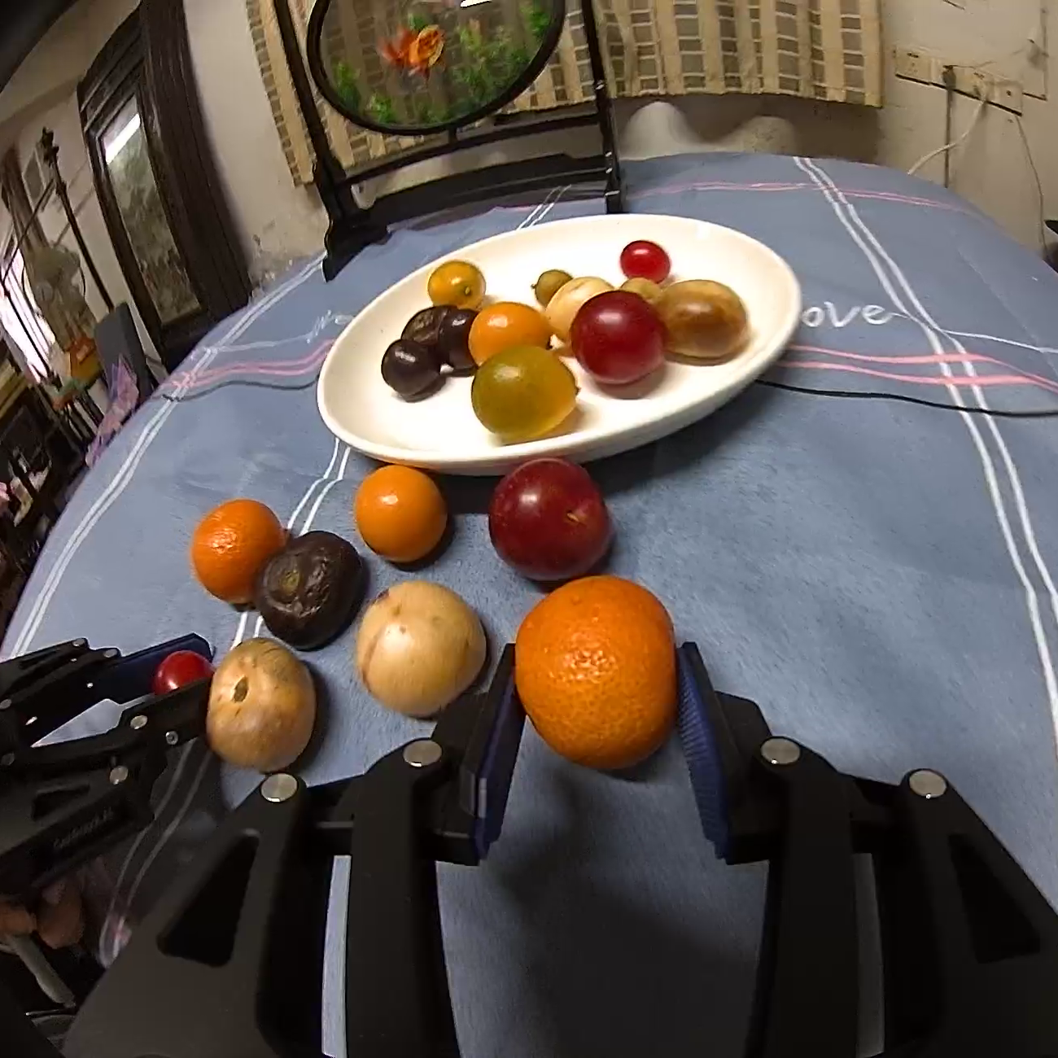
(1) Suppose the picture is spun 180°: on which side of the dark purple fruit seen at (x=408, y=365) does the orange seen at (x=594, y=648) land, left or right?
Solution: left
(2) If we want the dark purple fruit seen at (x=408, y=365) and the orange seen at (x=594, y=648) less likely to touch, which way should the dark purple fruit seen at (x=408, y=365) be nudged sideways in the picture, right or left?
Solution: left
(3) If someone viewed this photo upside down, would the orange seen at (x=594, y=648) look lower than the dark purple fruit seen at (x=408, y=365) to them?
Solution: no
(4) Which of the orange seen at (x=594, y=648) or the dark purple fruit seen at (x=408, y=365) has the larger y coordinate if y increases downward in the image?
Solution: the orange
